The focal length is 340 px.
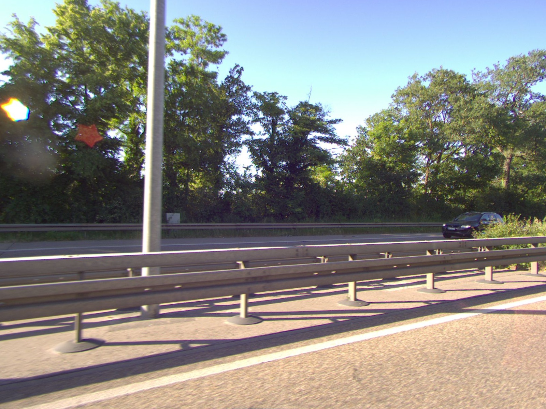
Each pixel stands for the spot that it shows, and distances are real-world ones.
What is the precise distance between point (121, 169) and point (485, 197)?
38.5 meters

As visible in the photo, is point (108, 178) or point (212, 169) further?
point (212, 169)

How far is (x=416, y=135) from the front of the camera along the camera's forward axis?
112 feet

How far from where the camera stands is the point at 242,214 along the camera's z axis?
23.1m

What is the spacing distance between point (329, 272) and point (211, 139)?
18634 mm

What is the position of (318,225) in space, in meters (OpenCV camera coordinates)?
(2.96, 1.35, 22.27)

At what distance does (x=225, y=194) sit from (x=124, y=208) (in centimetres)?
643

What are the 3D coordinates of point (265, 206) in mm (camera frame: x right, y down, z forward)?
(-582, 144, 25237)

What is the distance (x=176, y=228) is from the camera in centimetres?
1775

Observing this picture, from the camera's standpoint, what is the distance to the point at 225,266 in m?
6.54

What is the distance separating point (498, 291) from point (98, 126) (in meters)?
18.8

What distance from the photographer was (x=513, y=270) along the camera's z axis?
893cm

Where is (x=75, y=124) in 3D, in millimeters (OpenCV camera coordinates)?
(-11114, -4332, 18501)

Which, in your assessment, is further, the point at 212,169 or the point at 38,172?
the point at 212,169

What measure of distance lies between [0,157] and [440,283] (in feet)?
63.2

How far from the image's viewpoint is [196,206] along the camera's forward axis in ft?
83.5

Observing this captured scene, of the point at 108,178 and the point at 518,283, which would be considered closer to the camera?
the point at 518,283

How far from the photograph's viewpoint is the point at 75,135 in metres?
16.6

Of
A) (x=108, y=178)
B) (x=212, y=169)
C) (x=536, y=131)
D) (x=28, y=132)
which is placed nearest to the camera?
(x=28, y=132)

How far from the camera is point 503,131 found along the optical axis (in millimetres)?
32539

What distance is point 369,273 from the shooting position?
5.33 metres

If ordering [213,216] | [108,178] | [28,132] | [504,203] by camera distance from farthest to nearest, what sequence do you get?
1. [504,203]
2. [213,216]
3. [108,178]
4. [28,132]

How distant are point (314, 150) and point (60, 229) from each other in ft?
50.0
